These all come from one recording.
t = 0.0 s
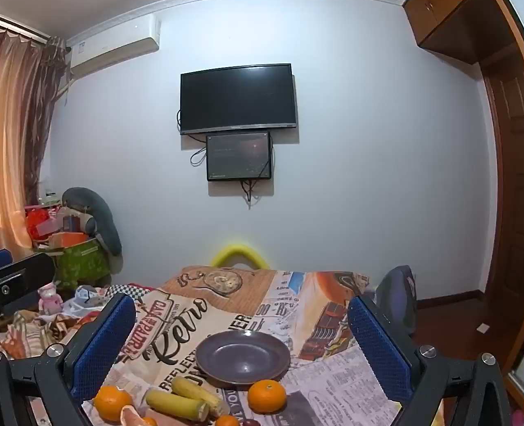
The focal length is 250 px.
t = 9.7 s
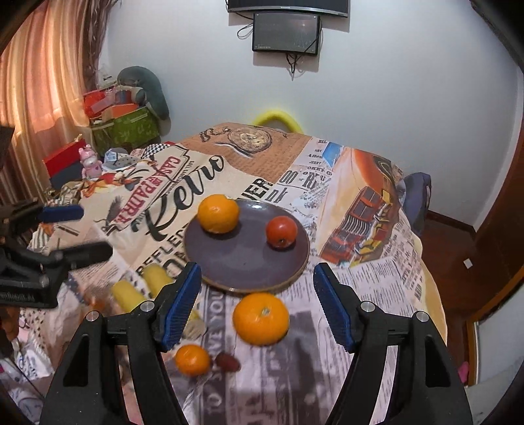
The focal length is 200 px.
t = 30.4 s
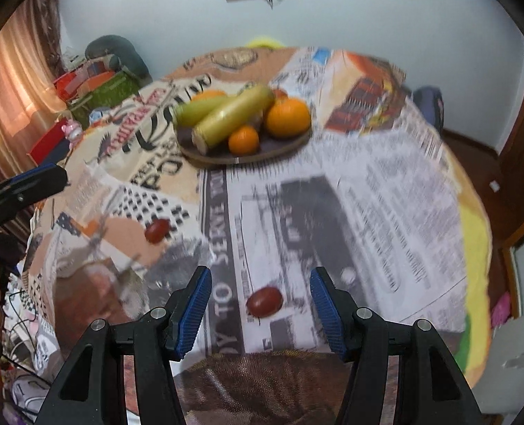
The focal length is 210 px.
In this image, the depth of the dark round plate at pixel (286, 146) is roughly 0.26 m.
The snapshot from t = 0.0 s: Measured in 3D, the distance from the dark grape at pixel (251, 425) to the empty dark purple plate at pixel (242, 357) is 0.19 m.
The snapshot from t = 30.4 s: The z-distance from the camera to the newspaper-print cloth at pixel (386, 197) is 0.20 m.
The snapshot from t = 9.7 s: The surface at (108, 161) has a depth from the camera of 0.59 m.
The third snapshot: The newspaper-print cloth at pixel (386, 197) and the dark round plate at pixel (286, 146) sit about 0.13 m from each other.
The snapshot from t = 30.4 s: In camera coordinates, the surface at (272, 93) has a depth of 0.23 m.
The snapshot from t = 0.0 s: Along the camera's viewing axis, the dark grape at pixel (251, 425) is 0.28 m out.
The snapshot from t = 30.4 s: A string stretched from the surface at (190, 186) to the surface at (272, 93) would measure 0.15 m.
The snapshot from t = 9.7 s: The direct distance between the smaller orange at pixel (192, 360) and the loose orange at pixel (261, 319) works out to 0.08 m.
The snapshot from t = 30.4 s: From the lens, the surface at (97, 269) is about 0.17 m away.
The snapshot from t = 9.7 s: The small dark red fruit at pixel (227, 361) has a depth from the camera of 0.17 m.
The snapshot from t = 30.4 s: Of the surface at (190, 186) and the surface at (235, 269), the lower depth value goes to the surface at (235, 269).
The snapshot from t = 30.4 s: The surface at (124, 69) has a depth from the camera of 1.06 m.
